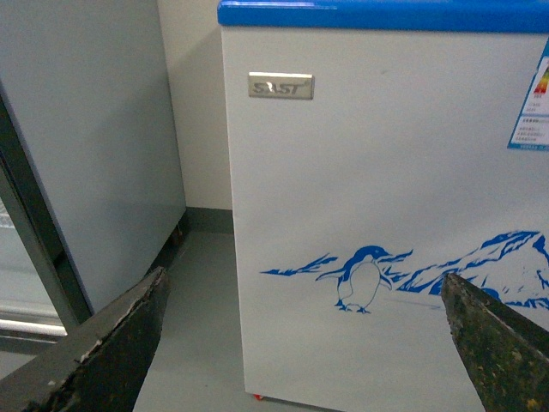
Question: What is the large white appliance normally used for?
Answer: keeping food cold

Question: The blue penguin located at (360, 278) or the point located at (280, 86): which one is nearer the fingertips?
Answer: point located at (280, 86)

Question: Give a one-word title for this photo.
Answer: Appliances

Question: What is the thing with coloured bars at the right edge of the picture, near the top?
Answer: an energy rating label

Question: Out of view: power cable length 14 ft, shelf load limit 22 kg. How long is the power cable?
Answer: 14 ft

